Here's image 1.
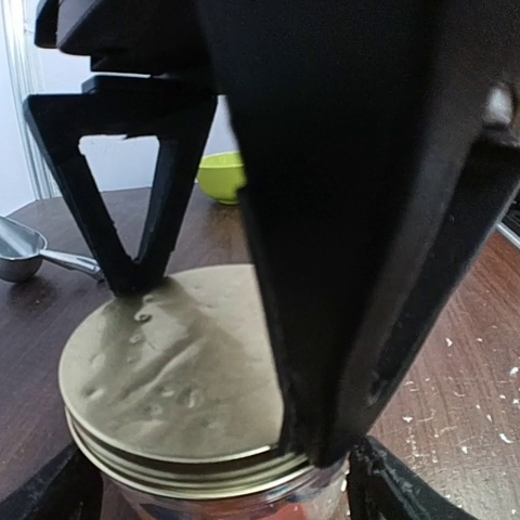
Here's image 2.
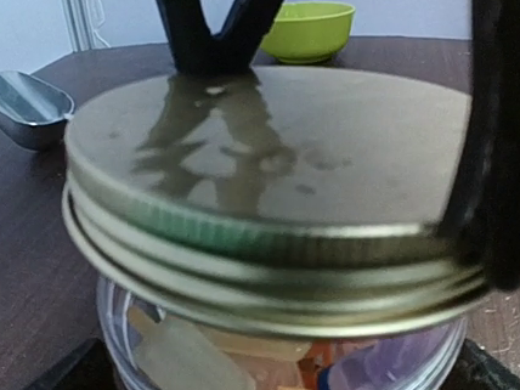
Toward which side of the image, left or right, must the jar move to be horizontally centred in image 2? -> left
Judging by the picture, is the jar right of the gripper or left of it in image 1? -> left
